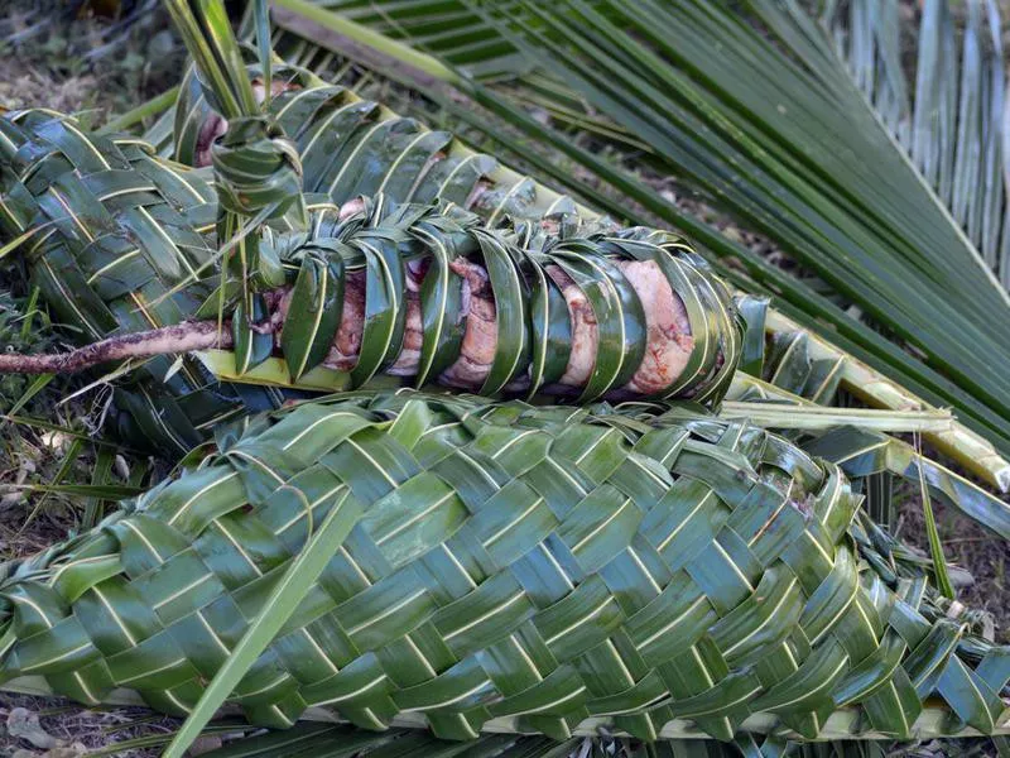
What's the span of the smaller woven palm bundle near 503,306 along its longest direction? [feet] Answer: 1.5 feet
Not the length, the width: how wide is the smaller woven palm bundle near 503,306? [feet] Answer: 0.5 feet
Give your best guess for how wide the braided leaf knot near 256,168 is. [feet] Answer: 0.3 feet
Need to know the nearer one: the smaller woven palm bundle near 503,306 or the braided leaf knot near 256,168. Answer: the braided leaf knot
